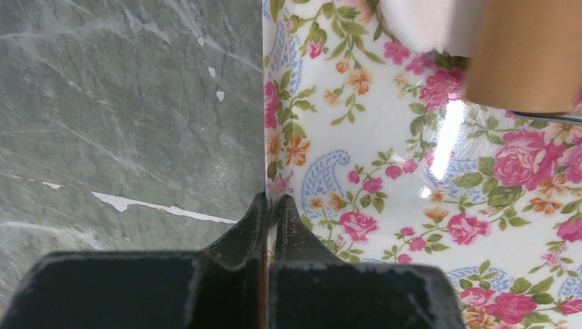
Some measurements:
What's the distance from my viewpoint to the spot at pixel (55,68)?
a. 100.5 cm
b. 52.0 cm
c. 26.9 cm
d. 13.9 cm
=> d. 13.9 cm
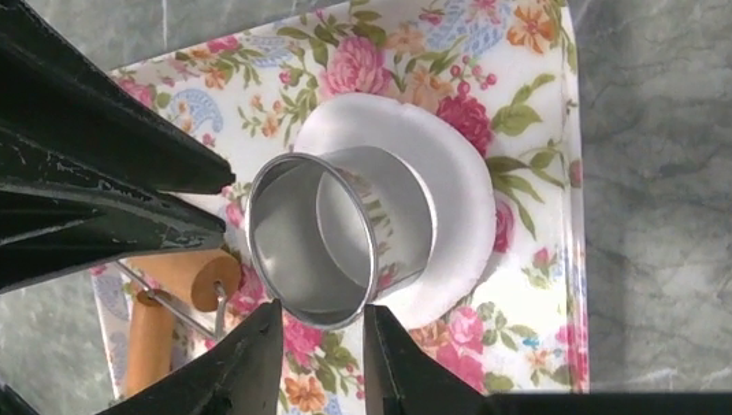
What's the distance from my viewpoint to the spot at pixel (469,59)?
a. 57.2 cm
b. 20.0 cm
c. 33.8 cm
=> b. 20.0 cm
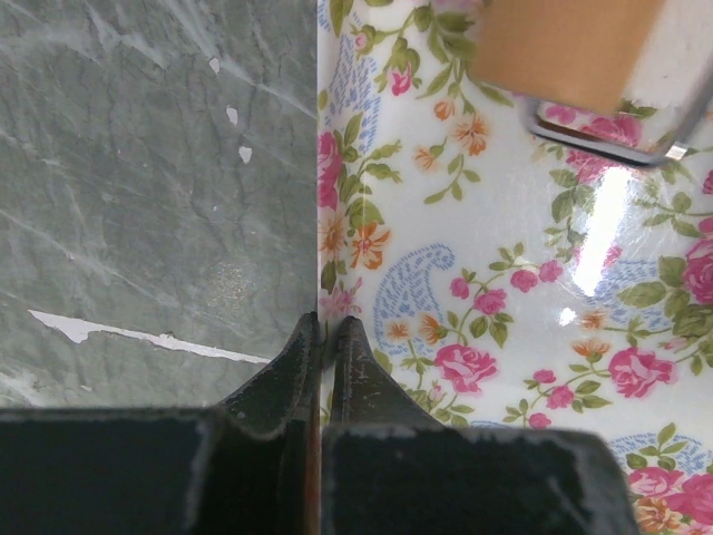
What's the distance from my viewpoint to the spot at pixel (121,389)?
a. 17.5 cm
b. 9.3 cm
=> a. 17.5 cm
